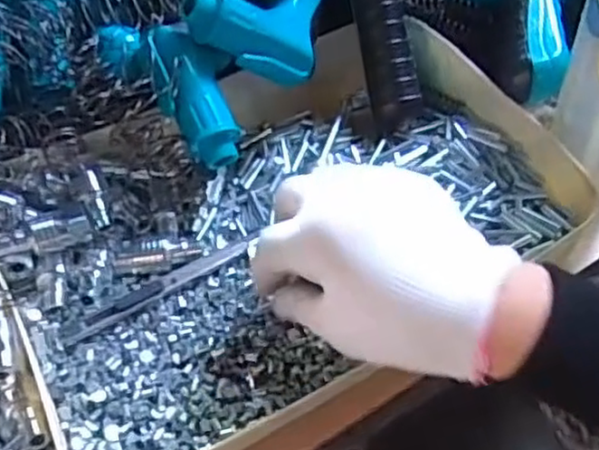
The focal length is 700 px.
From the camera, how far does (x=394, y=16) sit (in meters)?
0.470

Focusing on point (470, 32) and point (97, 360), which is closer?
point (97, 360)

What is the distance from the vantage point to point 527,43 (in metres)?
0.439

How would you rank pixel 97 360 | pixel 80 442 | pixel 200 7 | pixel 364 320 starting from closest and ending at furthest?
pixel 364 320 → pixel 80 442 → pixel 97 360 → pixel 200 7

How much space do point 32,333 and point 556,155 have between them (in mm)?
318

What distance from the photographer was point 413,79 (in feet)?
1.554

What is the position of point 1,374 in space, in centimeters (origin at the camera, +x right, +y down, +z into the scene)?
(-14.7, 7.4, 34.5)

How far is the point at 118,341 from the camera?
1.216 feet

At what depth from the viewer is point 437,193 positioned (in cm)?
32.7

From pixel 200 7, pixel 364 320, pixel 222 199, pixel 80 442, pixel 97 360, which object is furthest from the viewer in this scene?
pixel 222 199

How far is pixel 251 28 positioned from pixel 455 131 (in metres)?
0.147

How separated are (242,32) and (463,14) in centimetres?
17.2

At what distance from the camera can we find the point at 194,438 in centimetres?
33.1

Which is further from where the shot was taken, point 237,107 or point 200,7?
point 237,107

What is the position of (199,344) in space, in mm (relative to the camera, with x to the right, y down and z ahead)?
(-52, 63, 364)

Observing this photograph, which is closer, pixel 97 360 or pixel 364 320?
pixel 364 320

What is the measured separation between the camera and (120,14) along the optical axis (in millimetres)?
439

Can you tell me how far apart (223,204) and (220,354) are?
119 mm

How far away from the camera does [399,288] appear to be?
28.2cm

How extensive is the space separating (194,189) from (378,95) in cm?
13.9

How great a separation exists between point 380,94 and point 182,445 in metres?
0.268

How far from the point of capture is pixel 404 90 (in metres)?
0.474

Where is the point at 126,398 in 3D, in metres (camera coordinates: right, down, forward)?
(-0.086, 0.087, 0.345)
